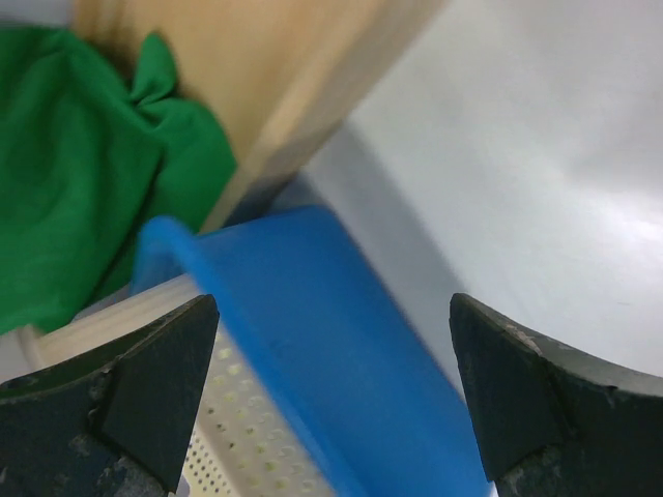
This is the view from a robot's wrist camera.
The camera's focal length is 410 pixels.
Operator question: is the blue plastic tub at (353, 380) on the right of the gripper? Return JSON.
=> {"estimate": true}
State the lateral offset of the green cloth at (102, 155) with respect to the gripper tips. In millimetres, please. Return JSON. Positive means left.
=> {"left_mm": 221}
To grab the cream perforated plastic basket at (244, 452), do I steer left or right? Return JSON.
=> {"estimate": "left"}
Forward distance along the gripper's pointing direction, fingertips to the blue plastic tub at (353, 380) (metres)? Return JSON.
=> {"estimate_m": 0.012}
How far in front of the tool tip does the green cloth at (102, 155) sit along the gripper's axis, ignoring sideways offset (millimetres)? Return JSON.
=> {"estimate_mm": 233}
